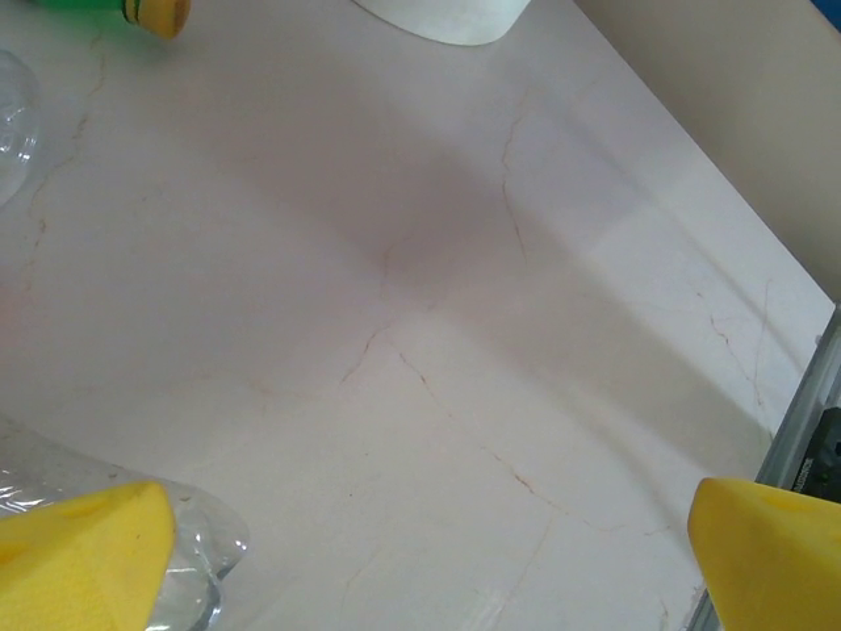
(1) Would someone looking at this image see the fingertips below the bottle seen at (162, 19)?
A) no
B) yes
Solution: B) yes
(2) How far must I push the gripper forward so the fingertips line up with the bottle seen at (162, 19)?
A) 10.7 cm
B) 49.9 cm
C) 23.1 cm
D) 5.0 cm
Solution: C) 23.1 cm
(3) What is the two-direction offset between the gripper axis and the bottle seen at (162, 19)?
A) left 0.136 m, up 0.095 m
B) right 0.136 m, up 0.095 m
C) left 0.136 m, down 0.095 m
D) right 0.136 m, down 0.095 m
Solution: A) left 0.136 m, up 0.095 m
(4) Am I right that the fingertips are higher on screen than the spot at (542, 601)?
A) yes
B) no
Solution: A) yes
